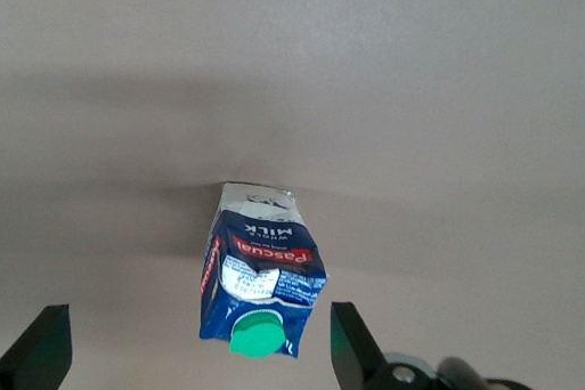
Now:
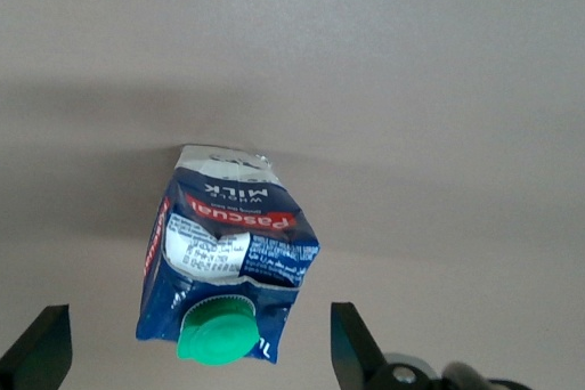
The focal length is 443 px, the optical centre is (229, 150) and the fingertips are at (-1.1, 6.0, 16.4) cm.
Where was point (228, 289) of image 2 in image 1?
[264, 306]
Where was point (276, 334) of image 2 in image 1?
[297, 337]
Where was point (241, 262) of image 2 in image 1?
[273, 288]
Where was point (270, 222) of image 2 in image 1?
[293, 257]
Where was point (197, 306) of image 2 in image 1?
[243, 317]
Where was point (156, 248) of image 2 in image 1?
[211, 273]
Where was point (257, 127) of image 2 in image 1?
[284, 166]
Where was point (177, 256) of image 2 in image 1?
[230, 284]
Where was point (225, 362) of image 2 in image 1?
[262, 355]
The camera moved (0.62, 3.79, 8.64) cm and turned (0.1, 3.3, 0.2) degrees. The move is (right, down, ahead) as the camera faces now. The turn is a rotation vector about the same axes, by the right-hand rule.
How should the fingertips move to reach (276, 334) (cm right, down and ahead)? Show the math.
In image 1: (297, 337)
Lens distortion: small
With the camera's turn undone = (297, 337) rotated by (-0.1, -3.3, -0.2) degrees = (272, 336)
Parallax in x = 272 − 276 = -4 px, too small to triangulate
Estimated depth ≈ 19.7 cm
Right of the camera = (x − centre x) × depth ÷ focal length = (276 − 229) × 19.7 ÷ 443 = 2.1 cm
Down from the camera = (y − centre y) × depth ÷ focal length = (334 − 150) × 19.7 ÷ 443 = 8.2 cm
Offset = (right, down, depth) − fingertips = (2.1, 8.2, 19.7) − (-1.1, 6.0, 16.4) = (3.2, 2.2, 3.3) cm
If I closed now, would that point be between the fingertips? no
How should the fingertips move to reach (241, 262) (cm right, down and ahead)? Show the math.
In image 1: (273, 288)
Lens distortion: small
With the camera's turn undone = (273, 288) rotated by (-0.1, -3.3, -0.2) degrees = (248, 288)
Parallax in y = 288 − 262 = 26 px
Pixels from centre = 288 − 150 = 138 px
Depth = (focal length × move down − pixels from centre × move ahead) ÷ parallax = (443 × 3.79 − 138 × 8.64) ÷ 26 = (1678.97 − 1192.32) ÷ 26 = 486.65 ÷ 26 = 18.7 cm
Right of the camera = (x − centre x) × depth ÷ focal length = (241 − 229) × 18.7 ÷ 443 = 0.5 cm
Down from the camera = (y − centre y) × depth ÷ focal length = (262 − 150) × 18.7 ÷ 443 = 4.7 cm
Offset = (right, down, depth) − fingertips = (0.5, 4.7, 18.7) − (-1.1, 6.0, 16.4) = (1.6, -1.3, 2.3) cm
If I closed now, would that point be between the fingertips? no
